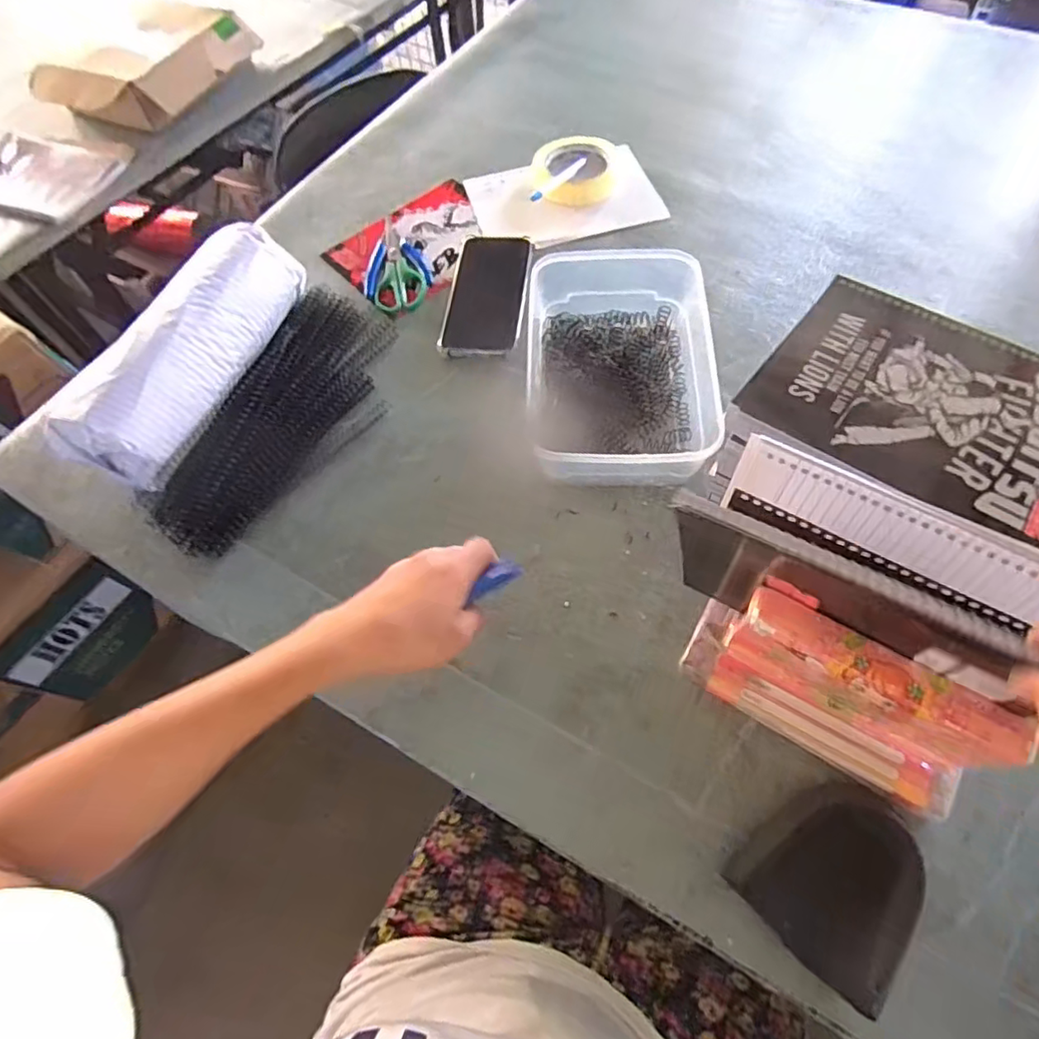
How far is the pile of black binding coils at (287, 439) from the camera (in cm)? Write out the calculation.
Opposite edges: (370, 309), (185, 551)
Actual size ≈ 28.2 cm
Apparent size = √((370 - 185)² + (551 - 309)²) = 305 px
Focal length ≈ 590 px
Depth = focal length · actual size / apparent size = 590 · 28.2 / 305 = 54.6 cm
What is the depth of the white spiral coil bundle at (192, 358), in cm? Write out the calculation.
Opposite edges: (260, 226), (84, 461)
Actual size ≈ 25.8 cm
Apparent size = √((260 - 84)² + (461 - 226)²) = 294 px
Depth = focal length · actual size / apparent size = 590 · 25.8 / 294 = 51.8 cm
